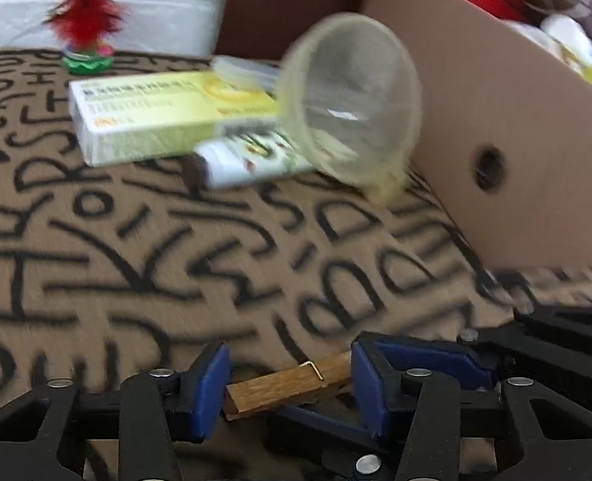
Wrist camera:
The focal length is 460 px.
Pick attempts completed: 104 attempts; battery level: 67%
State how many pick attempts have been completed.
104 attempts
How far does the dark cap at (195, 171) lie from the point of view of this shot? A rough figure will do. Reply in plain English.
About 23 cm.
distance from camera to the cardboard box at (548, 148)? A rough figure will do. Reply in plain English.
The camera is 20 cm from the cardboard box at (548, 148).
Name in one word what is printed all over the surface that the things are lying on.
Letters
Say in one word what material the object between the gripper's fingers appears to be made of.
Wood
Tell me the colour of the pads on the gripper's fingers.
The pads on the gripper's fingers are blue.
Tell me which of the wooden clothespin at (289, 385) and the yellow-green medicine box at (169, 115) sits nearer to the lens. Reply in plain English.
The wooden clothespin is closer.
